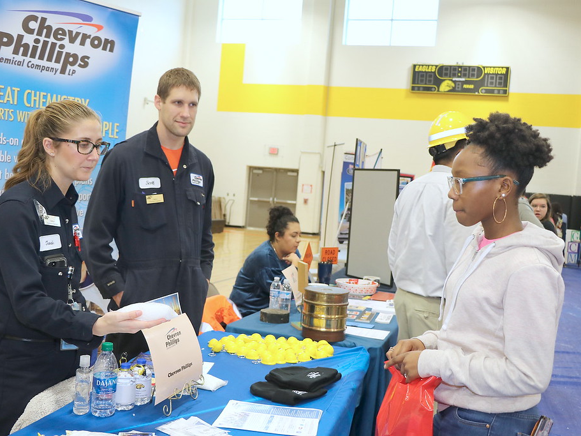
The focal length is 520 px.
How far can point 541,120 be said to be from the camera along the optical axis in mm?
12843

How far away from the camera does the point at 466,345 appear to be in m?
1.33

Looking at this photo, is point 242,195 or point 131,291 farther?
point 242,195

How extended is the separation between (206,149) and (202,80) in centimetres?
197

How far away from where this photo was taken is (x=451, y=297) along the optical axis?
1.41 m

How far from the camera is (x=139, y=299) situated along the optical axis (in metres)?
2.19

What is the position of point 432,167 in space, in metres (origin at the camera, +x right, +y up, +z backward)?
(0.74, 0.26, -2.67)

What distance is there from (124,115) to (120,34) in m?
0.55

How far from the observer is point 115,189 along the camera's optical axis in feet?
7.30

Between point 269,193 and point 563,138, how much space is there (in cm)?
777

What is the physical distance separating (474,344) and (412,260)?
125 cm

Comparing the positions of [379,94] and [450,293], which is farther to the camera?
[379,94]

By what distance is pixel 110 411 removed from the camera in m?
1.35

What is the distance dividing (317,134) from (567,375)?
34.9ft

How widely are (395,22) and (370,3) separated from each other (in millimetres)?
836

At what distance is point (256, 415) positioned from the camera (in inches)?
56.9

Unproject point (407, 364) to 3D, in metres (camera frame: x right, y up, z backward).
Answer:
(0.31, -0.40, -1.40)

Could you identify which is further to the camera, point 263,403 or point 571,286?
point 571,286

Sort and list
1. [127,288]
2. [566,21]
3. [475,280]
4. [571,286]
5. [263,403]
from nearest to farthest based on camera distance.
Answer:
[475,280] < [263,403] < [127,288] < [571,286] < [566,21]

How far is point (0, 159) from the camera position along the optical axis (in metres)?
3.00

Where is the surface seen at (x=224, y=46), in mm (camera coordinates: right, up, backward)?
(-1841, 4795, -14611)

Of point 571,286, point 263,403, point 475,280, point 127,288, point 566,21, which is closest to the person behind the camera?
point 475,280

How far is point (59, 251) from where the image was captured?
1.63m
